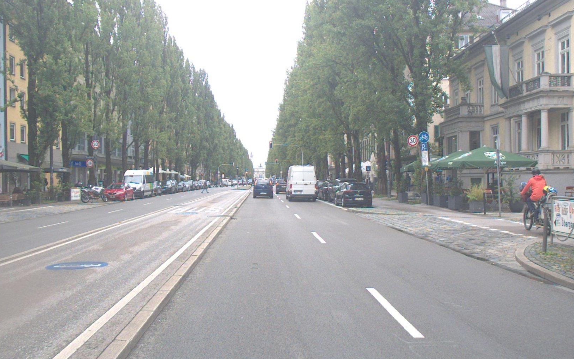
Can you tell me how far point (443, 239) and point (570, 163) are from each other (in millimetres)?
18509

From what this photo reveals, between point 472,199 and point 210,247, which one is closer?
point 210,247

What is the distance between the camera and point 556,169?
1177 inches

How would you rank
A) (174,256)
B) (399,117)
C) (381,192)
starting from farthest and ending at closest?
(381,192)
(399,117)
(174,256)

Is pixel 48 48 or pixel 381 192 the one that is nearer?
pixel 48 48

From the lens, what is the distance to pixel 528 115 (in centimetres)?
3458

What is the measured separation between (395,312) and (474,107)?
132 feet

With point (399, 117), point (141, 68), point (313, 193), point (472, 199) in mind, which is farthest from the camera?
point (141, 68)

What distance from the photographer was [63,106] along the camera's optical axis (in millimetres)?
39777

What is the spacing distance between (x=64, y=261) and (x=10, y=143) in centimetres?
4482

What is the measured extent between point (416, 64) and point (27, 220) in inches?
865

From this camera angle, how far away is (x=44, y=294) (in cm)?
703

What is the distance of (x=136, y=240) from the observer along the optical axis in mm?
13401

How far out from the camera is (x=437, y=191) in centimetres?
3096

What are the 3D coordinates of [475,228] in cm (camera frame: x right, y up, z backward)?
(570, -141, -1734)

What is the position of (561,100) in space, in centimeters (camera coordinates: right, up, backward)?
(1429, 390, -3000)

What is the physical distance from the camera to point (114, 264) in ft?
31.5

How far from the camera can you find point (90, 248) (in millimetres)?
11960

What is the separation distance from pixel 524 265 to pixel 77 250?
8.73 m

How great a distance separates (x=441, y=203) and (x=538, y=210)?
47.0ft

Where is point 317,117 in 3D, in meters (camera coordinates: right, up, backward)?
(3.80, 7.30, -70.91)

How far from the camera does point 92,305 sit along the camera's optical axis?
6.49 meters

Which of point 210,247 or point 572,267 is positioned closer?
point 572,267
